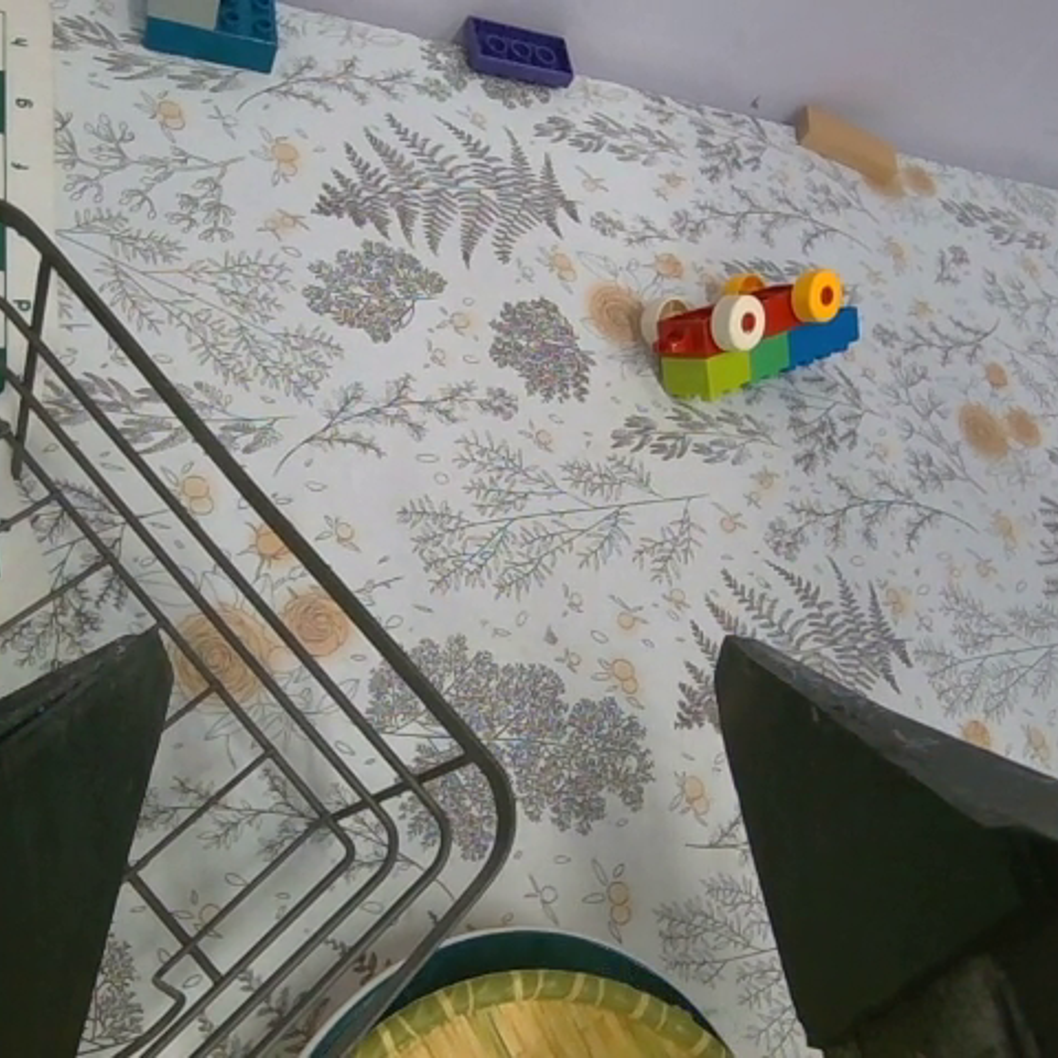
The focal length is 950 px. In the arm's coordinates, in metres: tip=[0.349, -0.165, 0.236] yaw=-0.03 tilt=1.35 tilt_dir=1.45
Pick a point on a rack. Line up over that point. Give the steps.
Rack: pixel (245, 935)
Spot straight below the gripper: (211, 849)
Error right in the image ≈ 0.015 m
Error up in the image ≈ -0.029 m
Image right, in the arm's axes = (cos(yaw), sin(yaw)) = (cos(-0.03), sin(-0.03)) = (1.000, -0.030)
Image up, in the arm's axes = (-sin(yaw), cos(yaw)) = (0.030, 1.000)
Move = error right · image right + error up · image up = 0.015 · (1.000, -0.030) + (-0.029) · (0.030, 1.000) = (0.014, -0.029) m
Target = tip + move = (0.349, -0.165) + (0.014, -0.029) = (0.363, -0.194) m
Length of the move = √(0.014² + (-0.029)²) = 0.032 m
Lined up before moving (within 0.02 m)? 0.032 ≥ 0.02, so no
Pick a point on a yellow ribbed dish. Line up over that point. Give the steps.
Yellow ribbed dish: pixel (523, 1012)
Spot straight below the gripper: (211, 849)
Error right in the image ≈ 0.094 m
Error up in the image ≈ -0.052 m
Image right, in the arm's axes = (cos(yaw), sin(yaw)) = (cos(-0.03), sin(-0.03)) = (1.000, -0.030)
Image up, in the arm's axes = (-sin(yaw), cos(yaw)) = (0.030, 1.000)
Move = error right · image right + error up · image up = 0.094 · (1.000, -0.030) + (-0.052) · (0.030, 1.000) = (0.092, -0.055) m
Target = tip + move = (0.349, -0.165) + (0.092, -0.055) = (0.441, -0.220) m
Length of the move = √(0.092² + (-0.055)²) = 0.107 m
Lined up before moving (within 0.02 m)? 0.107 ≥ 0.02, so no
